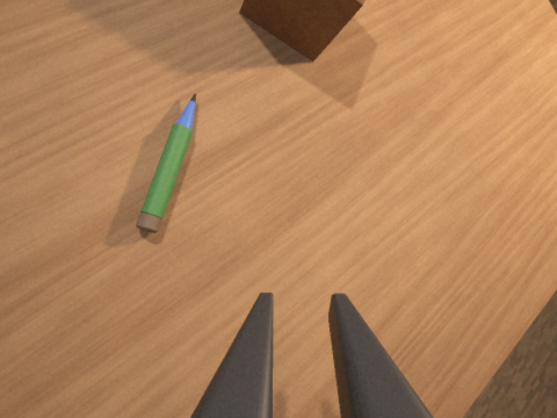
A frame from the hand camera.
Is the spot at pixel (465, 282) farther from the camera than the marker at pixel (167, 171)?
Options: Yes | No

Yes

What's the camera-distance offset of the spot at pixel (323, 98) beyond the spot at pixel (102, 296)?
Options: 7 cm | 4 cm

7 cm

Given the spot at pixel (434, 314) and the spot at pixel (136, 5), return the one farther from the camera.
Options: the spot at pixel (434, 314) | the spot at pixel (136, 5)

the spot at pixel (434, 314)

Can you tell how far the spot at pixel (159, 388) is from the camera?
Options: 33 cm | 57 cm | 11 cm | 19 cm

19 cm

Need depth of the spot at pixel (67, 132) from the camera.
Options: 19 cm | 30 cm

19 cm

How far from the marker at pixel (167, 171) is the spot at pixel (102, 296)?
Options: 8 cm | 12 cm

8 cm

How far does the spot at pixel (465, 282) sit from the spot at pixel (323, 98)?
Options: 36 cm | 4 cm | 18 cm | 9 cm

18 cm

